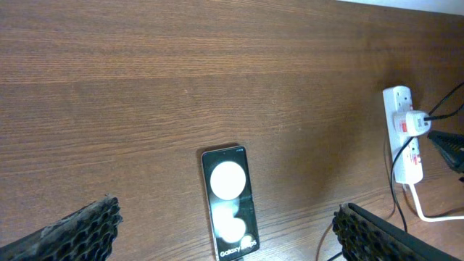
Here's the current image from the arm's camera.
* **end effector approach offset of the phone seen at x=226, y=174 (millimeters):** 216
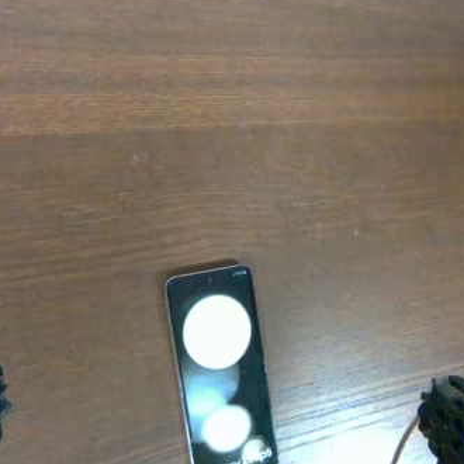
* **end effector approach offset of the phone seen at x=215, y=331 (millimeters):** 212
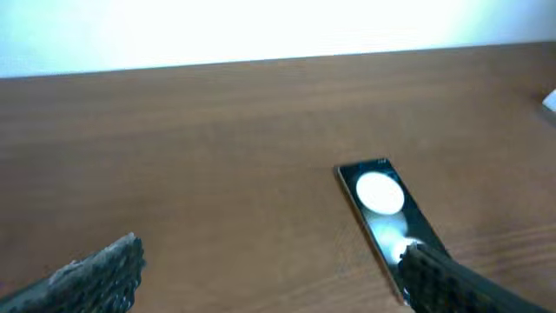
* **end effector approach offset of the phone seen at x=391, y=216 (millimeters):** 179
